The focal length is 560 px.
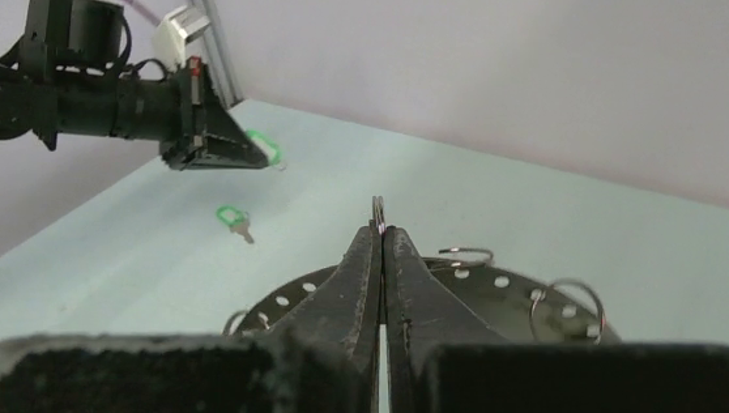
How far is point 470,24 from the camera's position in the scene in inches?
26.13

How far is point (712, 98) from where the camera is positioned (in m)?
0.549

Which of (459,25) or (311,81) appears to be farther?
(311,81)

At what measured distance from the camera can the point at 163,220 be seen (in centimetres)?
74.5

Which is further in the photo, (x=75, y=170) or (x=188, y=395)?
(x=75, y=170)

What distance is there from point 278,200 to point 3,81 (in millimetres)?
363

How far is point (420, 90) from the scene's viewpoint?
30.29 inches

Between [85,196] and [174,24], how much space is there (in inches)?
17.54

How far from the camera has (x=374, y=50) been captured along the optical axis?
0.775 metres

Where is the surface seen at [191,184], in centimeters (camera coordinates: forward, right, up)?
(80.0, -24.2, 3.1)

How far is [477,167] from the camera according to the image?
2.389 ft

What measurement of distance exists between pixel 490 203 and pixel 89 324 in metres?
0.464

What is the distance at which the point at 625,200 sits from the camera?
2.079ft

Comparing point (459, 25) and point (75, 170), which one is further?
point (75, 170)

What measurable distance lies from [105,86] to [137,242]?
0.269m

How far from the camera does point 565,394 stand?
3.3cm

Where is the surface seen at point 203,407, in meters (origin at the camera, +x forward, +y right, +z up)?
(0.033, -0.009, -0.011)
